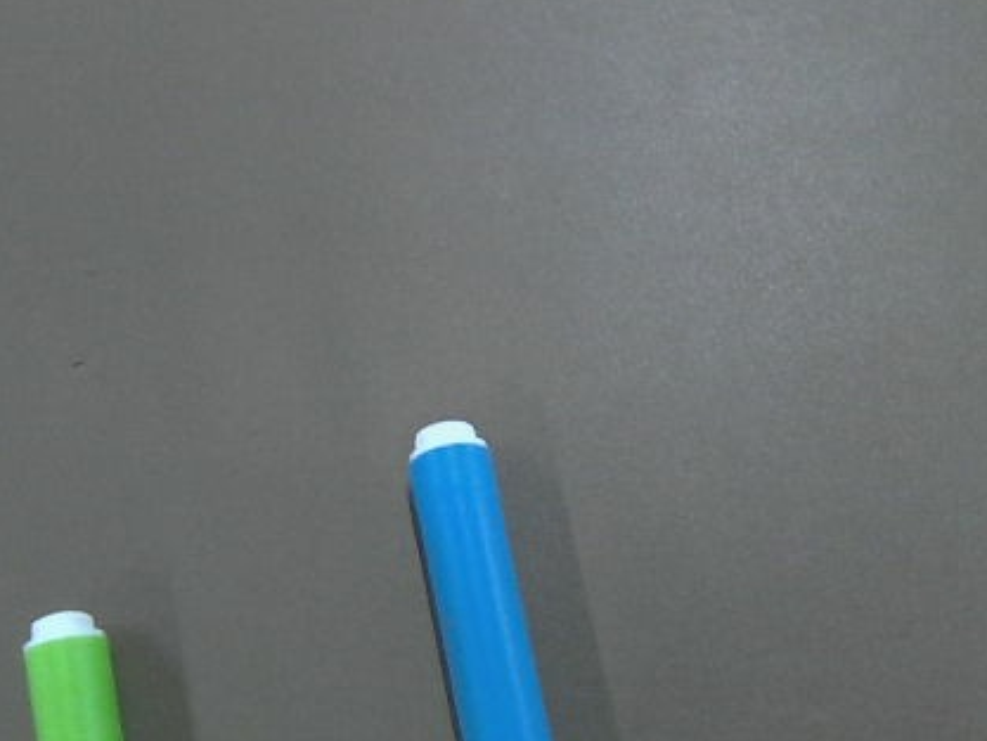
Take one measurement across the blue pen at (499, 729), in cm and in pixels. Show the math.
Actual size ~ 1.6 cm
Edge pixels: (459, 737), (547, 720)
Apparent size = sqrt((547 - 459)**2 + (737 - 720)**2) = 90 px
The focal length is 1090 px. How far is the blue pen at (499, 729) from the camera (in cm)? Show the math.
Depth = focal length * actual size / apparent size = 1090 * 1.6 / 90 = 19.4 cm
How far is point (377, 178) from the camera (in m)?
0.239
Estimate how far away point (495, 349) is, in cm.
22.5
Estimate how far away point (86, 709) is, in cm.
20.5
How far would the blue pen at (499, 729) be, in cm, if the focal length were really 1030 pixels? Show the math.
Depth = focal length * actual size / apparent size = 1030 * 1.6 / 90 = 18.3 cm
